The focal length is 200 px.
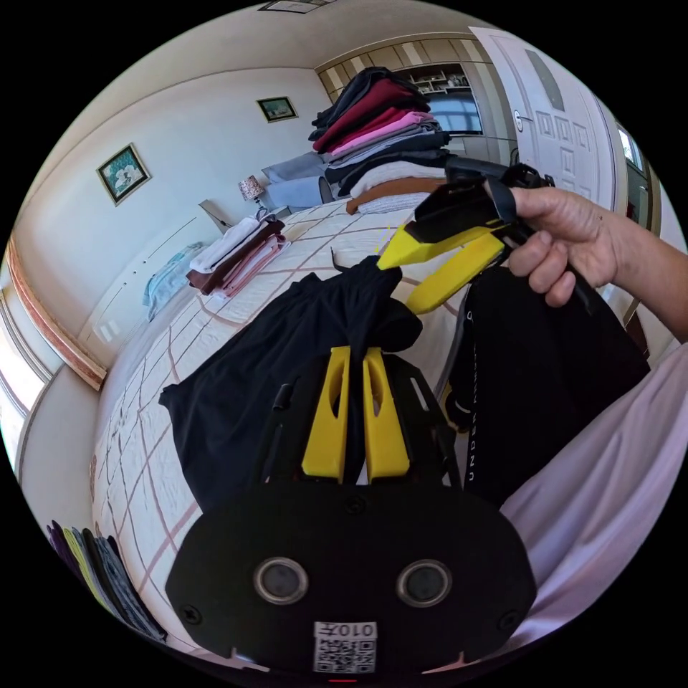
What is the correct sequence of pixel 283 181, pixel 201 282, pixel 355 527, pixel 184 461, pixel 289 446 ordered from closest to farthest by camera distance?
pixel 355 527
pixel 289 446
pixel 184 461
pixel 201 282
pixel 283 181

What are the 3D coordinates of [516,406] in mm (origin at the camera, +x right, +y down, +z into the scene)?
(204, 67, 185)

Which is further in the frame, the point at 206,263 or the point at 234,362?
the point at 206,263

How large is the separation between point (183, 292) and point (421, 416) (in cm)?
155.0

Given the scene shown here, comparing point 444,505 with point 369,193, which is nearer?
point 444,505

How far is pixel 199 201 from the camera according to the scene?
1.422 m

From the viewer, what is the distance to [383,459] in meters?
0.064

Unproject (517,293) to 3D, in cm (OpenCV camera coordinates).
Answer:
(26.8, -9.0, 24.1)

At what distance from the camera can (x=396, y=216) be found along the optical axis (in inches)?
18.41

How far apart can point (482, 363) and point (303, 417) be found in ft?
0.901

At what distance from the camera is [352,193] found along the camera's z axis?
529 millimetres

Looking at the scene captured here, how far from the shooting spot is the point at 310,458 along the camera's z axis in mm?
64

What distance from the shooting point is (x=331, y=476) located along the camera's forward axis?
0.060 meters

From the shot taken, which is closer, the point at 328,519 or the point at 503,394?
the point at 328,519

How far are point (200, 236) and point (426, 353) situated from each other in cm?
241.0

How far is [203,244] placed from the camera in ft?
5.179

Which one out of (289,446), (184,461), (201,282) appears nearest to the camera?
(289,446)

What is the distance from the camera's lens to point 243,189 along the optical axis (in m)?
1.620

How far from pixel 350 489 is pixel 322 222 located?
0.812 m

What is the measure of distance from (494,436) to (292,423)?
240mm

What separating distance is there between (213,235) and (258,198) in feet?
2.282

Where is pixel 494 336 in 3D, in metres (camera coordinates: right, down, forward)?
(0.218, -0.021, 0.248)

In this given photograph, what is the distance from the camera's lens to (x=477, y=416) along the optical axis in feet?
0.731
